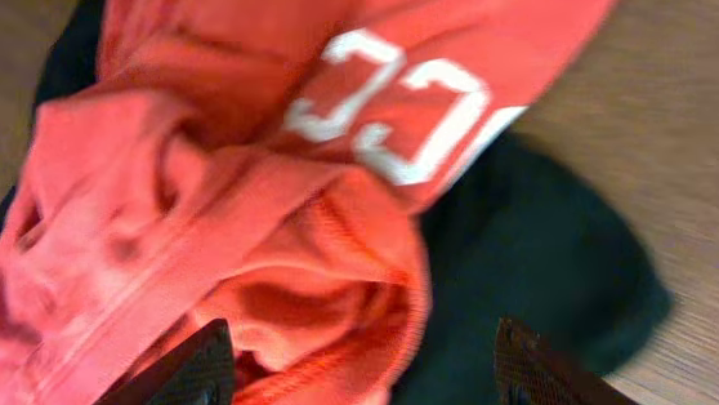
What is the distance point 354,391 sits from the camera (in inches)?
5.45

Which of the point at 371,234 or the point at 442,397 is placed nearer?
the point at 371,234

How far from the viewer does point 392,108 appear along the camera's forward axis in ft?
0.510

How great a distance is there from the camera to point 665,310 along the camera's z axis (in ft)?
0.551

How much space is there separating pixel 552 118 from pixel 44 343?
0.760 ft

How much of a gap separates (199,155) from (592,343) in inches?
6.52

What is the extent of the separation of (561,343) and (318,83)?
0.140 meters

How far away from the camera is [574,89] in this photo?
17.8cm

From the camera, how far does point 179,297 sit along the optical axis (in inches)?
5.90

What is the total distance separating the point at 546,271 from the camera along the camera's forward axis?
0.538 ft

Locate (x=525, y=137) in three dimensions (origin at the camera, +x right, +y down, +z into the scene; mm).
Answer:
(72, -29, 181)

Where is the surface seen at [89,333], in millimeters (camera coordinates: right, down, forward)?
(-104, 50, 163)

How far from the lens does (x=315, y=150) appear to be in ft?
0.515

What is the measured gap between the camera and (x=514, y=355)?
84 millimetres

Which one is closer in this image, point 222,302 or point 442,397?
point 222,302

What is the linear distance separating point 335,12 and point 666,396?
0.206 metres

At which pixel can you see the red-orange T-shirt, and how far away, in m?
(213, 218), 0.144 m

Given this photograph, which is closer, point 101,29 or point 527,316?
point 527,316
